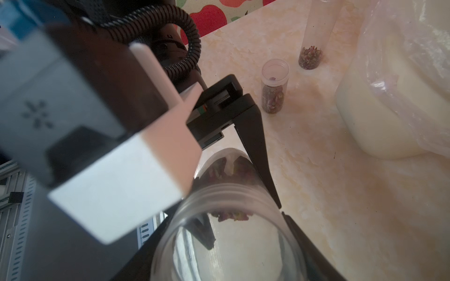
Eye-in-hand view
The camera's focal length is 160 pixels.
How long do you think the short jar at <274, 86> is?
12.3 centimetres.
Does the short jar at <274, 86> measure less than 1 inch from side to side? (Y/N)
N.
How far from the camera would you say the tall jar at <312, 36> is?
35.5 centimetres.
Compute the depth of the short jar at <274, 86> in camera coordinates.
31.1 centimetres.
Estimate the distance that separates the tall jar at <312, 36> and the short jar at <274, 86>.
15.8 centimetres.
